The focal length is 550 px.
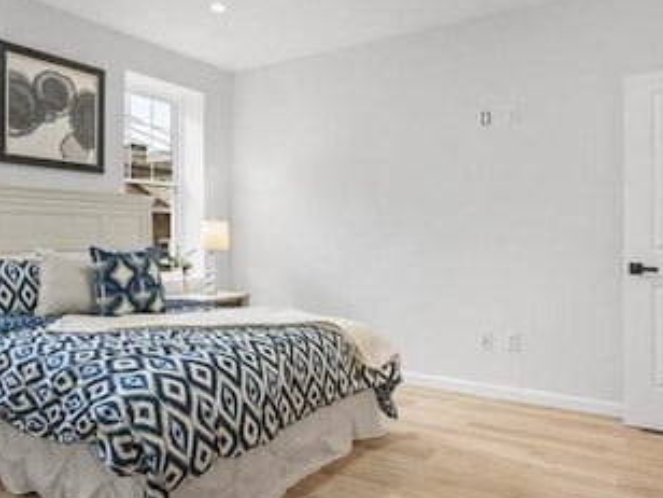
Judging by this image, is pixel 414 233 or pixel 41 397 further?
pixel 414 233

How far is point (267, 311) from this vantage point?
10.1ft

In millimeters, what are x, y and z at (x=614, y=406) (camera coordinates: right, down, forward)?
(1717, 954, 3405)

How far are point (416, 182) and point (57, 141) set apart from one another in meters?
2.52

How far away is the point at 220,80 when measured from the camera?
4.94m

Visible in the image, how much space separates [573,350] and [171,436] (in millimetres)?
2701

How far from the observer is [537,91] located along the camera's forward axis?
144 inches

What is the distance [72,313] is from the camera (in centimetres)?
298

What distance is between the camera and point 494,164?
3.81 m

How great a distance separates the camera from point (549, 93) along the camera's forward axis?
3.61 metres

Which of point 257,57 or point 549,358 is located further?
point 257,57

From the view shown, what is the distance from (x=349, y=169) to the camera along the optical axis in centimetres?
441

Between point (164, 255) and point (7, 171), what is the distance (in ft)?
4.55

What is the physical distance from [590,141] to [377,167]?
4.89 ft

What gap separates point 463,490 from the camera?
244cm

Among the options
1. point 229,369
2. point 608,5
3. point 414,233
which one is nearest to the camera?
point 229,369

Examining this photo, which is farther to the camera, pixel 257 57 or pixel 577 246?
pixel 257 57

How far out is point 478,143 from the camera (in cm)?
386

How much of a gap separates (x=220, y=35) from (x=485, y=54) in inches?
76.5

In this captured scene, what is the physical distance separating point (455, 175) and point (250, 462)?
8.30 ft

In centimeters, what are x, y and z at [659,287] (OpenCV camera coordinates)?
(186, 22, 318)

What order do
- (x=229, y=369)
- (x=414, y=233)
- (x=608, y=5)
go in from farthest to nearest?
(x=414, y=233)
(x=608, y=5)
(x=229, y=369)

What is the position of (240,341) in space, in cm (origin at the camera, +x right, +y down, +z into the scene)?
(-38, 39, 230)
